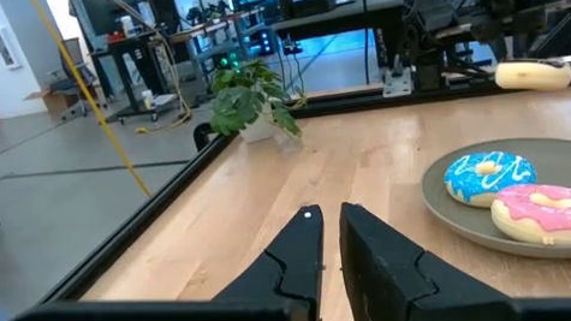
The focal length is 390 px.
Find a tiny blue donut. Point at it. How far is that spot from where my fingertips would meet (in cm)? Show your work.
Where the fingertips would meet: at (326, 213), depth ~ 11.0 cm
Tiny blue donut: at (483, 172), depth ~ 38.5 cm
Forward = object depth - fingertip depth = 38.5 - 11.0 = 27.5 cm
Right of the fingertips ~ 18.2 cm
Down from the fingertips ~ 0.8 cm
Straight-line distance = sqrt(forward**2 + right**2 + down**2) = sqrt(27.5**2 + 18.2**2 + 0.8**2) = 33.0 cm
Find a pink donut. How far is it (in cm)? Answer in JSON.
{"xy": [545, 214], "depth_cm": 30.0}
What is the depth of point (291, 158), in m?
0.603
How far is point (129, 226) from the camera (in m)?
0.478
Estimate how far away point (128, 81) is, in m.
3.941
